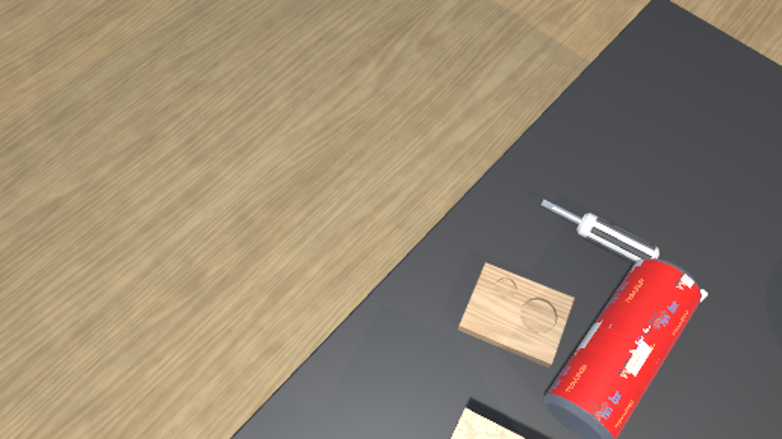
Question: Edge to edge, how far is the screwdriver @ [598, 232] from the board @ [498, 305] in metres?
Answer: 0.052

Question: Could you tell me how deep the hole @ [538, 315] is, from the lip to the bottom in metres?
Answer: 0.005

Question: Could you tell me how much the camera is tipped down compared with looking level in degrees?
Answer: 64

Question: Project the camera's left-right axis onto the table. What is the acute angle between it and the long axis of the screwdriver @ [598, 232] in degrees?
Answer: 32

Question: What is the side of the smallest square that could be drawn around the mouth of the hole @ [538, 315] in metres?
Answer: 0.028

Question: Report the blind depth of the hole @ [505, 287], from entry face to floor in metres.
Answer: 0.003

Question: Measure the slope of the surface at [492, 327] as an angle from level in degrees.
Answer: 1

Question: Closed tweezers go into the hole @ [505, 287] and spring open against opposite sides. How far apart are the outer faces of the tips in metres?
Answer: 0.016

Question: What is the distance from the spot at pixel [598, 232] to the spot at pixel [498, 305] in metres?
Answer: 0.100

